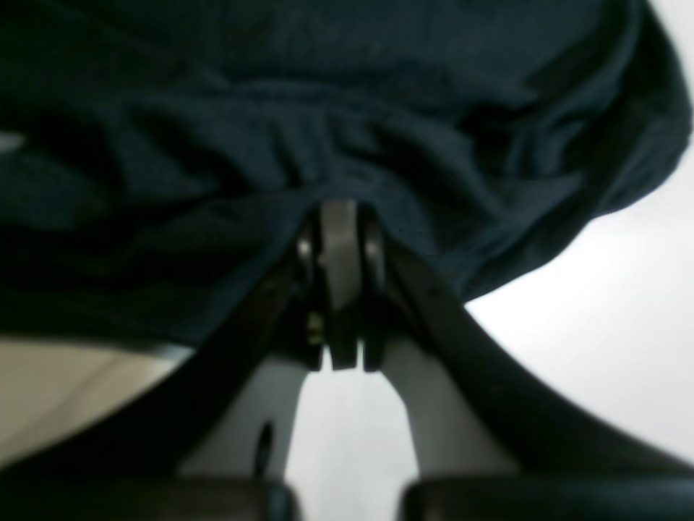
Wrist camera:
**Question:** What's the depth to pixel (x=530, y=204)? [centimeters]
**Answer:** 17.1 centimeters

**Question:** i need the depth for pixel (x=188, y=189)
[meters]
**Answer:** 0.138 meters

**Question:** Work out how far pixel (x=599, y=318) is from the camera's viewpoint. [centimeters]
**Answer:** 19.8 centimeters

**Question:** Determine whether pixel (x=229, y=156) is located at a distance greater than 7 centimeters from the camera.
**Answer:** yes

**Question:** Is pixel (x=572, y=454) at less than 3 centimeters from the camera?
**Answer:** no

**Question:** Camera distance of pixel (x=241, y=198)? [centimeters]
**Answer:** 14.3 centimeters

